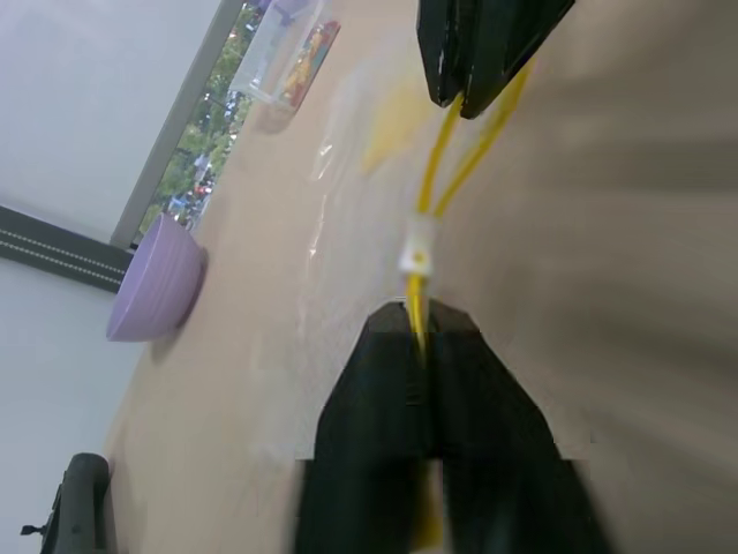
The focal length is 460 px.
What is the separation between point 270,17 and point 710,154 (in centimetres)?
37.8

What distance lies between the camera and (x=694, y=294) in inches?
3.43

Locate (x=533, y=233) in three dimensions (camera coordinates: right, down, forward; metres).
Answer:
(0.045, -0.012, 0.125)

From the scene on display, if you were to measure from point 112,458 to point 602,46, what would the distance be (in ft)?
1.72

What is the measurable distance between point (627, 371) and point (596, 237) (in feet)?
0.11

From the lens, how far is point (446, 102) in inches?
4.05

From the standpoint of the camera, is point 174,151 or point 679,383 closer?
point 679,383

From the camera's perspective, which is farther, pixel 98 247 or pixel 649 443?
pixel 98 247

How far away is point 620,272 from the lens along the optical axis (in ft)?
0.33

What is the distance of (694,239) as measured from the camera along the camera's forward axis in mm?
91

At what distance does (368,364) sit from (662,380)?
0.06m

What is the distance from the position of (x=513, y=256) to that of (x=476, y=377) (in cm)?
6.6

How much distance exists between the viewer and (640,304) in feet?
0.31

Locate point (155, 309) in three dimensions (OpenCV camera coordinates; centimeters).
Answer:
(-18.0, 2.7, 37.8)

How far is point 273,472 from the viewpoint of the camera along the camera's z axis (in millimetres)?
181

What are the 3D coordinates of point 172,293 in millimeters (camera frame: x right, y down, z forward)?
(-167, 14, 382)

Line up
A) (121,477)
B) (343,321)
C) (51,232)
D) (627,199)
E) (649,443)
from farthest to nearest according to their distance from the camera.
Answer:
1. (51,232)
2. (121,477)
3. (343,321)
4. (627,199)
5. (649,443)

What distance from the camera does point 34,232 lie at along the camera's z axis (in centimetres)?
59.2

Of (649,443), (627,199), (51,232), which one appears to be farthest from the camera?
(51,232)

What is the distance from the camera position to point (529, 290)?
11.8 cm

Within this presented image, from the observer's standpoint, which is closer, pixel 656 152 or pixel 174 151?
pixel 656 152

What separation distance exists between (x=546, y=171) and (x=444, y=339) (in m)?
0.08

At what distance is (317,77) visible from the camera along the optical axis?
37.1 cm
